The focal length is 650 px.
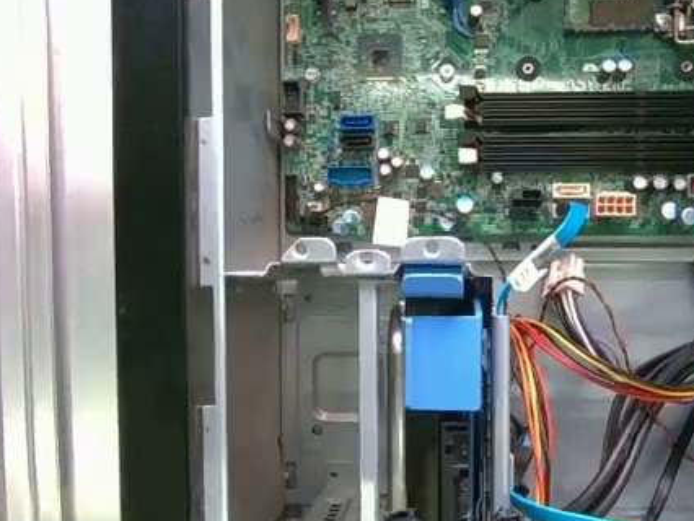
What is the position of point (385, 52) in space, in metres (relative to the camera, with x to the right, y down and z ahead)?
(0.019, -0.102, 0.325)

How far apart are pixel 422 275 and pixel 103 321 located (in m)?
0.244

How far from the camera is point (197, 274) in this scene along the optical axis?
0.176m

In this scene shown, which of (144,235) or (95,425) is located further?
(95,425)

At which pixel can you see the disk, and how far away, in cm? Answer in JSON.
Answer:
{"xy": [442, 354], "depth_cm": 17.7}

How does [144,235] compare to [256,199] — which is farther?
[256,199]

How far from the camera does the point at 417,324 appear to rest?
17.8 centimetres

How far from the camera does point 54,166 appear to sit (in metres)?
0.369

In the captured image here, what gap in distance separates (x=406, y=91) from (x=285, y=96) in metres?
0.059

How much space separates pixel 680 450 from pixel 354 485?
16.9 cm

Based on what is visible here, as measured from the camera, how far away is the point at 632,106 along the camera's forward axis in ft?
0.993

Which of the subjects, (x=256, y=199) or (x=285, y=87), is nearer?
(x=256, y=199)

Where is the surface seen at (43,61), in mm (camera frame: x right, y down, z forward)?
(-163, -107, 371)

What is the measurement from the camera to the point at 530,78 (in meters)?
0.314

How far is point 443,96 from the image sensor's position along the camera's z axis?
320 millimetres

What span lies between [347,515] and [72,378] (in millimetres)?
172

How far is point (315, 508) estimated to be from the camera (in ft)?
1.010

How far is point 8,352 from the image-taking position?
0.368 m
